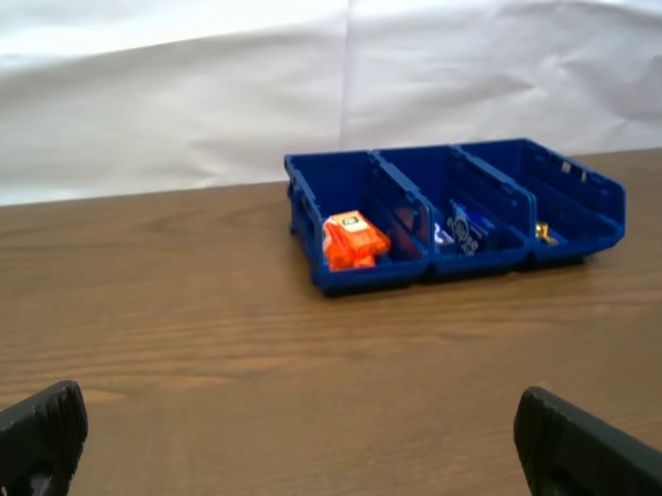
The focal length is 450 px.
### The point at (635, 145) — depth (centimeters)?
75.7 cm

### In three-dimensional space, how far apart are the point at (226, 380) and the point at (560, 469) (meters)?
0.271 m

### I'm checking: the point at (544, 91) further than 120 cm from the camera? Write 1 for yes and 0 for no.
0

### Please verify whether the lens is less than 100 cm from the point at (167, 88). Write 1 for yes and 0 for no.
1

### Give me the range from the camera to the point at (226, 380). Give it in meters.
0.317 m

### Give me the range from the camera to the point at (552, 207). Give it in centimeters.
50.1 cm

